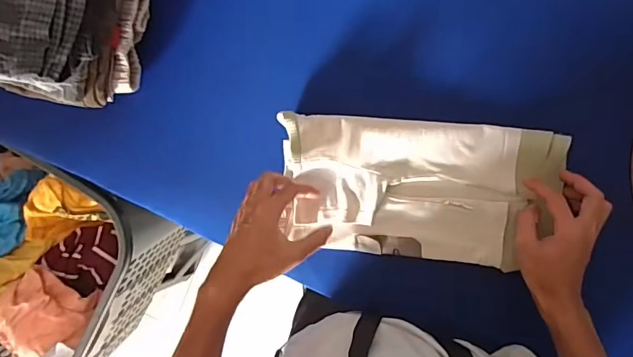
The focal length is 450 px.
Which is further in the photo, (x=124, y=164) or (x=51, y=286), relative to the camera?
(x=51, y=286)

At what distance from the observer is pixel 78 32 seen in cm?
49.2

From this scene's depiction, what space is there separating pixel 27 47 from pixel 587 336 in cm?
64.4

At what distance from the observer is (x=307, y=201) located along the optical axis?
0.55 meters

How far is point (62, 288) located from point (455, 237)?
62.9 cm

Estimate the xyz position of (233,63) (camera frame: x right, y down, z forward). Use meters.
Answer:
(-0.118, -0.166, 0.663)

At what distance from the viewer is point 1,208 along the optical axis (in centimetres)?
76.2

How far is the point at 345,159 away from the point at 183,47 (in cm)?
27.1

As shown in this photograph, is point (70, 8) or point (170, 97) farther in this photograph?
point (170, 97)

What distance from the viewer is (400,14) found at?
2.239 feet

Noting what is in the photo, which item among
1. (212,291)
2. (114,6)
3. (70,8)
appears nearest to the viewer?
(212,291)

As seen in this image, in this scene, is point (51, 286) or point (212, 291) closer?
point (212, 291)

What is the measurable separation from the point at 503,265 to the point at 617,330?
0.568ft

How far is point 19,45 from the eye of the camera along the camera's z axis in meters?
0.50

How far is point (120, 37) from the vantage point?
1.896 feet

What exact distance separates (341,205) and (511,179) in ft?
0.67

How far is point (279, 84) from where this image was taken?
71.0cm

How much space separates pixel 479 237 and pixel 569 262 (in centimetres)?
10.7

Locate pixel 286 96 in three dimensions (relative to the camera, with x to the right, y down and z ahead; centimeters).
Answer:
(-4.7, -13.0, 72.1)

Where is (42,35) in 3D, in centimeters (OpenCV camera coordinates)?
(-28.5, -14.9, 49.4)

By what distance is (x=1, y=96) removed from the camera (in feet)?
1.99

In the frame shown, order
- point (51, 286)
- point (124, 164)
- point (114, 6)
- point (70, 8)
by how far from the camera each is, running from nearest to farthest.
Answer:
point (70, 8), point (114, 6), point (124, 164), point (51, 286)

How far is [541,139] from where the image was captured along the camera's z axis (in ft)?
1.60
